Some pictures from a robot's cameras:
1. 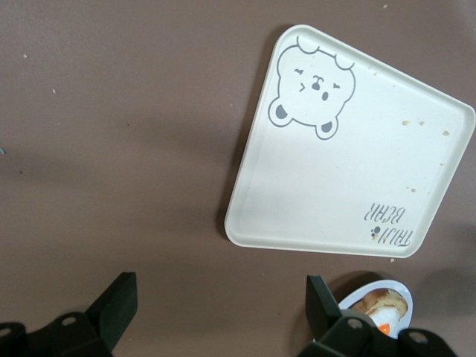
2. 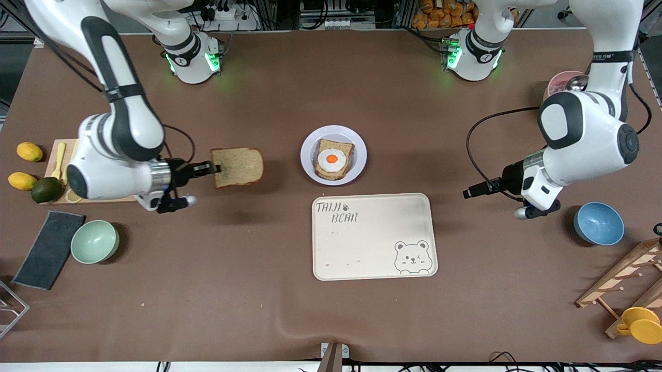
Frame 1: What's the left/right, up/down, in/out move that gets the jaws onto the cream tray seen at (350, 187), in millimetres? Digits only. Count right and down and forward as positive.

(168, -33, 253)

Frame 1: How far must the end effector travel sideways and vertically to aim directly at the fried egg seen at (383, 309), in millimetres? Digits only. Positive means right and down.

(237, 166)

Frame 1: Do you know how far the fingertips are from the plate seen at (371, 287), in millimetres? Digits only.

378

